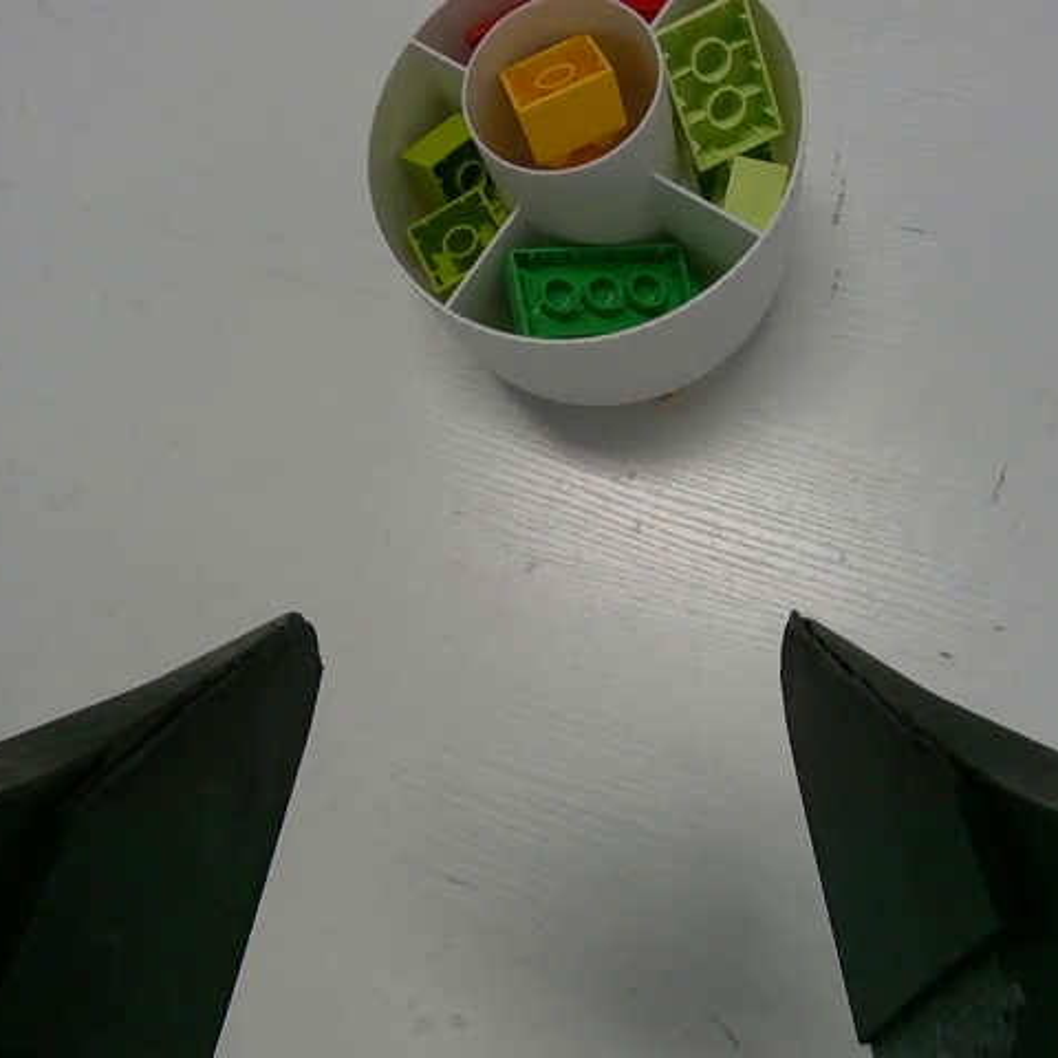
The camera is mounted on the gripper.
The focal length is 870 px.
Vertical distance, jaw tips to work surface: 0.20 m
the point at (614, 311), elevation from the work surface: 0.07 m
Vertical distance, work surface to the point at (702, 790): 0.00 m
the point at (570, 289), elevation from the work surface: 0.08 m
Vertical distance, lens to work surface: 0.35 m
